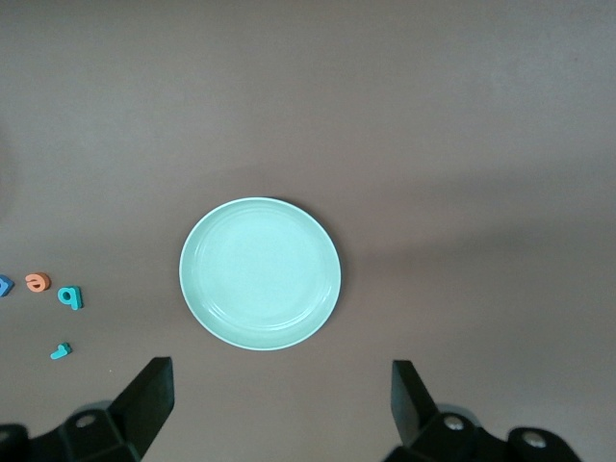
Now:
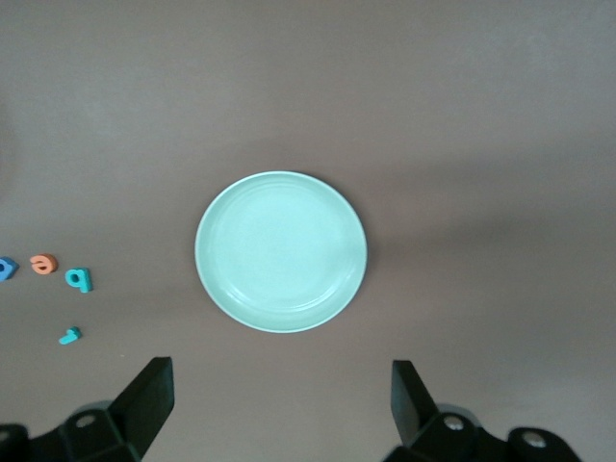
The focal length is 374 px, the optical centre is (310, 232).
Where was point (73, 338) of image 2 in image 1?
[64, 353]
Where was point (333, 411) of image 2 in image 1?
[313, 428]
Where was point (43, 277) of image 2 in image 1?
[37, 295]
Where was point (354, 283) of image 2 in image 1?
[330, 304]
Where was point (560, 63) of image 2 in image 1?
[521, 98]
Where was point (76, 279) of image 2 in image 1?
[68, 297]
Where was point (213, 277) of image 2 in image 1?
[196, 296]
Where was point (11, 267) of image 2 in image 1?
[7, 284]
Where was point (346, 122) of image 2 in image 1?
[321, 152]
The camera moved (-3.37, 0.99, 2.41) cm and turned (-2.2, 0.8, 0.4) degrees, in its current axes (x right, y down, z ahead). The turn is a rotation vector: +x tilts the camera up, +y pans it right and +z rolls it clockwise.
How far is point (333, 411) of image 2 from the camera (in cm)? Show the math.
Match in image 1: (313, 428)
Lens distortion: small
Corrected for the turn = (313, 428) rotated by (2.2, -0.8, -0.4) degrees = (309, 410)
Shift in x = 309 - 333 = -24 px
Pixels from centre = 309 - 310 = -1 px
Depth = (focal length × move right - pixels from centre × move ahead) / shift = (374 × (-3.37) - (-1) × 2.41) / (-24) = (-1260.38 - (-2.41)) / (-24) = -1257.97 / (-24) = 52.4 cm
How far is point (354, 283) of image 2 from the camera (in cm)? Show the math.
Match in image 1: (330, 304)
Lens distortion: small
Corrected for the turn = (330, 304) rotated by (2.2, -0.8, -0.4) degrees = (325, 289)
Shift in x = 325 - 354 = -29 px
Pixels from centre = 325 - 310 = 15 px
Depth = (focal length × move right - pixels from centre × move ahead) / shift = (374 × (-3.37) - 15 × 2.41) / (-29) = (-1260.38 - 36.15) / (-29) = -1296.53 / (-29) = 44.7 cm
